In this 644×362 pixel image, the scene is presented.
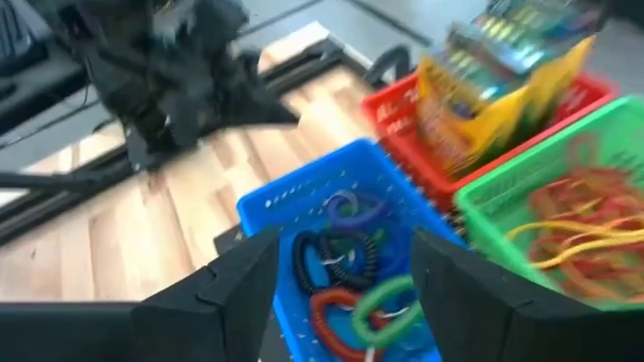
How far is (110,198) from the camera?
0.547 m

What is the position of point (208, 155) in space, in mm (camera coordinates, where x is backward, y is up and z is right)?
(-561, 48, -190)

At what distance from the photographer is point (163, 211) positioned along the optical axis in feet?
1.663

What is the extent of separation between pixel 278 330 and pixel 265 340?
0.037ft

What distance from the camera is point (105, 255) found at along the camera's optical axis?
478 millimetres

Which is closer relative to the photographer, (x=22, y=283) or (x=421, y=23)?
(x=22, y=283)

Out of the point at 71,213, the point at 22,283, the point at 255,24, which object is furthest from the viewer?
the point at 255,24

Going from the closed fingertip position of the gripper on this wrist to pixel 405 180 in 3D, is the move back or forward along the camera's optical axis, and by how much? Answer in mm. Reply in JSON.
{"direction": "forward", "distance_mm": 112}

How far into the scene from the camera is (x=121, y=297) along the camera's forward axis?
1.418 ft

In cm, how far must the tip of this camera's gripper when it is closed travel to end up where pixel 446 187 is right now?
12.8

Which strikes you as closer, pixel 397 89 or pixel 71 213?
pixel 397 89

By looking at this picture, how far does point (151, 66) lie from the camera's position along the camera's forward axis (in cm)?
31.2

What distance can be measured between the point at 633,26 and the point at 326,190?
7.766ft

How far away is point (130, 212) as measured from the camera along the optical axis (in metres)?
0.519

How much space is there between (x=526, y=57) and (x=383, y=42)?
210.4 cm

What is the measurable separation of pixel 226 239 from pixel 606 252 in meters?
0.276

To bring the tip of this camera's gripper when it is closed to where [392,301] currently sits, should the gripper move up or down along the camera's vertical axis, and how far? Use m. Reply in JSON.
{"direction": "down", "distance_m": 0.058}

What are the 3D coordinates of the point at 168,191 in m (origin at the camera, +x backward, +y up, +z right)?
(-0.530, -0.014, -0.245)

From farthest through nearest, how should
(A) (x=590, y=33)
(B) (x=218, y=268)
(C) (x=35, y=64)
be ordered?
(C) (x=35, y=64), (A) (x=590, y=33), (B) (x=218, y=268)

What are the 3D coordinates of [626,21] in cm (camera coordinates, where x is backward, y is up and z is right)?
(-176.1, 87.8, 166.9)

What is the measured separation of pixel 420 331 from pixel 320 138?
1.224ft

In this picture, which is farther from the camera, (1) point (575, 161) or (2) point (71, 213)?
(2) point (71, 213)

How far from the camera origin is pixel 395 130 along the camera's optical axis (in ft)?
1.007

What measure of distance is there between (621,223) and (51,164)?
2.733ft

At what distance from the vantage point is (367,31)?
2.227 meters

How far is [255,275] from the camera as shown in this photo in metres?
0.077

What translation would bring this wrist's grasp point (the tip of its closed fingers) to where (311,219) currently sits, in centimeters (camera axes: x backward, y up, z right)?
(-16.7, -1.2, -1.7)
